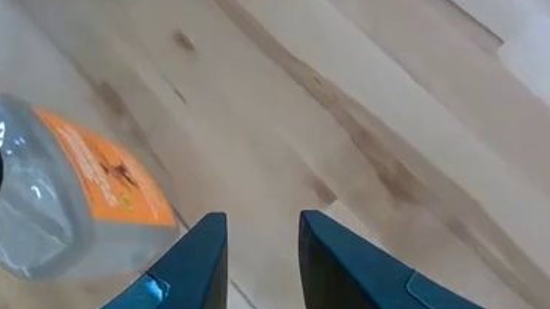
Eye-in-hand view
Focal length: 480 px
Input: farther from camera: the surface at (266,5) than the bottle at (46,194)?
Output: yep
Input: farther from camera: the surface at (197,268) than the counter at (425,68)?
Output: nope
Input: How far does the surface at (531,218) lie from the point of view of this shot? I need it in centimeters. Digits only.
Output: 29.9
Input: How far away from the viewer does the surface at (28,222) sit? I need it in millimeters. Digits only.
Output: 178
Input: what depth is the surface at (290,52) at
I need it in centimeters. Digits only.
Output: 33.6
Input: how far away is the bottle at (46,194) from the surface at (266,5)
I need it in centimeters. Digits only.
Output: 21.9
